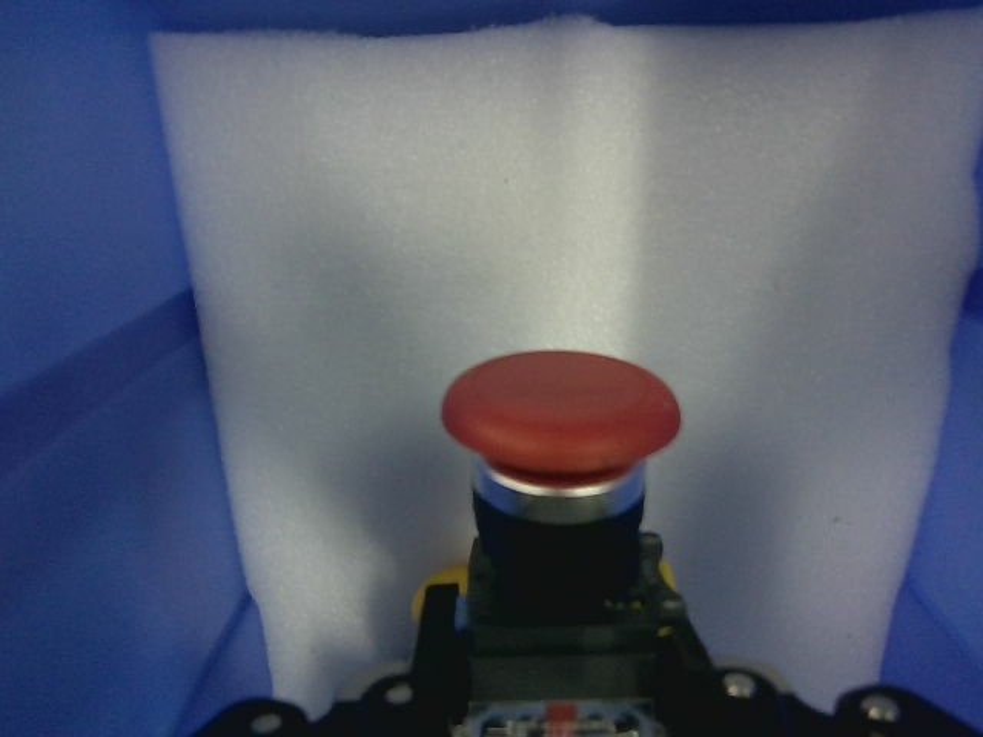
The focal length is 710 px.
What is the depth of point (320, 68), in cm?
14.8
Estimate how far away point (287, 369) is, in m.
0.170
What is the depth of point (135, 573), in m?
0.144
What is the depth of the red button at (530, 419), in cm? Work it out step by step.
True size ≈ 4.6 cm
Edges: (443, 419), (679, 419)
Size in the image = 679 − 443 = 236 px
Depth = focal length × true size ÷ size in the image = 710 × 4.6 ÷ 236 = 13.8 cm
